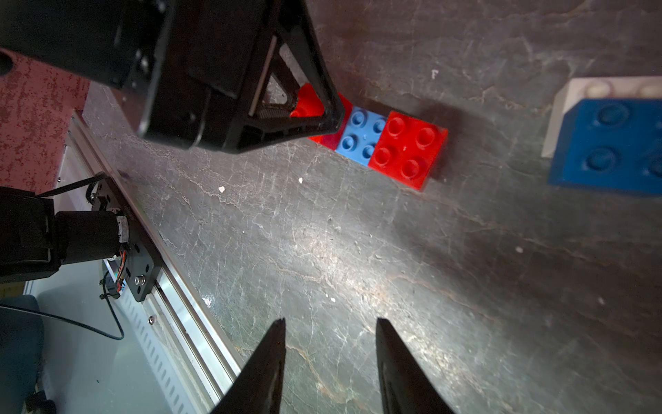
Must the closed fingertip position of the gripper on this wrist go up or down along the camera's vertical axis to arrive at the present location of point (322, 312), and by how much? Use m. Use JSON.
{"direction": "down", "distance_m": 0.033}

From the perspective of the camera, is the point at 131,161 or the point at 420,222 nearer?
the point at 420,222

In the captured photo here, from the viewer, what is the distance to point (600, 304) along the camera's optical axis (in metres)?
0.117

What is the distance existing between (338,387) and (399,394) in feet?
0.469

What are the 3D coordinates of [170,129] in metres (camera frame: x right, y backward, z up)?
(-0.043, -0.063, 0.018)

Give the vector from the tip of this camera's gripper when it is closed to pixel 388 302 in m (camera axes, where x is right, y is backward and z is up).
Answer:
(0.043, -0.071, -0.016)

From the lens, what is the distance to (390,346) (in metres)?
0.078

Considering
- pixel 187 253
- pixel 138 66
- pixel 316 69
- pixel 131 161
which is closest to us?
pixel 138 66

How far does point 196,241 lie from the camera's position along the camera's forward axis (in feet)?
0.886

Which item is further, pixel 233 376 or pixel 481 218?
pixel 233 376

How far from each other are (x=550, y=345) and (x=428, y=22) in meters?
0.195

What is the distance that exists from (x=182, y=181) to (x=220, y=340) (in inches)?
6.95

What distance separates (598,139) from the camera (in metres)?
0.091

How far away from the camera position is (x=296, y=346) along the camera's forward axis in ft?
0.663

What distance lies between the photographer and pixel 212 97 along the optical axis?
2.65 inches

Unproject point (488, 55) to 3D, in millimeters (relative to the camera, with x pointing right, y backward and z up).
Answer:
(98, -141, 83)

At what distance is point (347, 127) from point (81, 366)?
59.9 centimetres

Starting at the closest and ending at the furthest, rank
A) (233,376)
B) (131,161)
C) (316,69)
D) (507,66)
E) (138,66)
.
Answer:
(138,66) < (316,69) < (507,66) < (233,376) < (131,161)

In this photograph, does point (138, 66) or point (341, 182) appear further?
point (341, 182)

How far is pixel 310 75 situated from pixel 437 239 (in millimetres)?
120

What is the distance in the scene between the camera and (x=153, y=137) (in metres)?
0.062

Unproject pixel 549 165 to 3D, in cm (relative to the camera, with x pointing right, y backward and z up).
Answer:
(12.2, -12.7, 1.9)

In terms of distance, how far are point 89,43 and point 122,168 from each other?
1.262 feet

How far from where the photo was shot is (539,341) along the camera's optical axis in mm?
128

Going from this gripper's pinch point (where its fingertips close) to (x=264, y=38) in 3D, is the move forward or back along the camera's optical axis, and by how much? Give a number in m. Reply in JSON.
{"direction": "back", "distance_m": 0.020}

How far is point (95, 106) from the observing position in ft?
1.342

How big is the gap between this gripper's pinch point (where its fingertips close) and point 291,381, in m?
0.148
